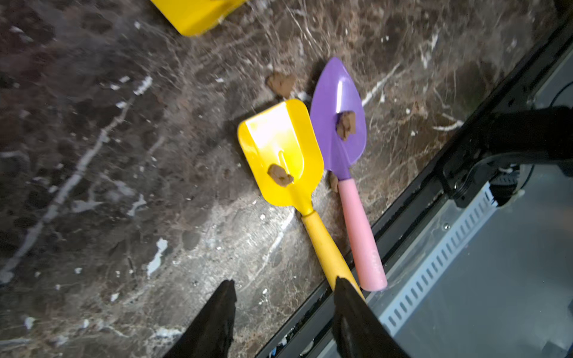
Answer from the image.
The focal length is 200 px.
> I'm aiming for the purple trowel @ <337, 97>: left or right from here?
right
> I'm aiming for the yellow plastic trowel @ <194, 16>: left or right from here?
left
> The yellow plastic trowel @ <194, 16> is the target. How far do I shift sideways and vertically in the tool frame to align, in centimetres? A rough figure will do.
left by 7 / up by 12
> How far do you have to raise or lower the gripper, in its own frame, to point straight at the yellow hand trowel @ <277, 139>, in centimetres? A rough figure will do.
up by 3
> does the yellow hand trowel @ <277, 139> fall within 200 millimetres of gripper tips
Yes
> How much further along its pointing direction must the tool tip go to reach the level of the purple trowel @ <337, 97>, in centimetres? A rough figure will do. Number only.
15
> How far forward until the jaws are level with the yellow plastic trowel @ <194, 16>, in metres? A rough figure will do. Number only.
0.13
